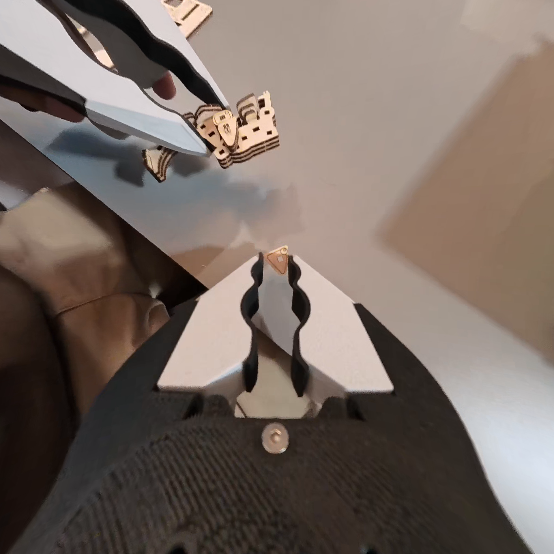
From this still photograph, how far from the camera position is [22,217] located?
0.870 ft

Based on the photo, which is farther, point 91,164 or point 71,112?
point 91,164

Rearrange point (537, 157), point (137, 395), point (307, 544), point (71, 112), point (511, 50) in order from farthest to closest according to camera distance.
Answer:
point (511, 50), point (537, 157), point (71, 112), point (137, 395), point (307, 544)

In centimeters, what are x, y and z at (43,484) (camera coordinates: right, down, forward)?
(-13.5, 12.0, 13.4)

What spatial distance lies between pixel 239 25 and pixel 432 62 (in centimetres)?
19.2

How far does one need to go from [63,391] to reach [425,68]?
1.338 ft

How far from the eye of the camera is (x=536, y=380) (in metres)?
0.151

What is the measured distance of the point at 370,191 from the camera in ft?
0.609

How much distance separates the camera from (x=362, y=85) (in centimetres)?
21.4

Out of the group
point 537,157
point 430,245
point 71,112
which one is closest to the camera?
point 71,112

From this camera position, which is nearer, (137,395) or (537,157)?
(137,395)

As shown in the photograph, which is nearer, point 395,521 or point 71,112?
point 395,521

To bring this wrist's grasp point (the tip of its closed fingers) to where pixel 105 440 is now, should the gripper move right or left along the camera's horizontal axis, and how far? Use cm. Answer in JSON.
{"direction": "left", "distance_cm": 3.9}

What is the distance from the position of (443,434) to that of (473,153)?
0.776 ft

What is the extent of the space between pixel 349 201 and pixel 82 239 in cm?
27.7

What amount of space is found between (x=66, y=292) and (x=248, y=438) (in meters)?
0.262

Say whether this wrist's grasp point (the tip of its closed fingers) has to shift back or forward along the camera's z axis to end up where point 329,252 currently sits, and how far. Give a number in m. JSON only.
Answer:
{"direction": "forward", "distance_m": 0.019}

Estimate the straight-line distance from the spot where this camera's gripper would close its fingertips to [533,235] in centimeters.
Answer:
19.8

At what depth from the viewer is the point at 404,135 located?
200 mm

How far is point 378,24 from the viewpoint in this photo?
0.235 m

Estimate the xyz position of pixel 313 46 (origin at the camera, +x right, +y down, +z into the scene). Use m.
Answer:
(0.035, -0.224, 0.226)

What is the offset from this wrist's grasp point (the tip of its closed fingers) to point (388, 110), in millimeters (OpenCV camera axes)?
(99, -134, 54)

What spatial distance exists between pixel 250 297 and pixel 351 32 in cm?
29.7

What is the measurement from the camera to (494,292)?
16.6 centimetres

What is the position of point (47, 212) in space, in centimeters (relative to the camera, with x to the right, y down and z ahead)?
(-26.4, -7.4, 26.7)

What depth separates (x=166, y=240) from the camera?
172 mm

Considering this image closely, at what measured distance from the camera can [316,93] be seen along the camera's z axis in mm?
211
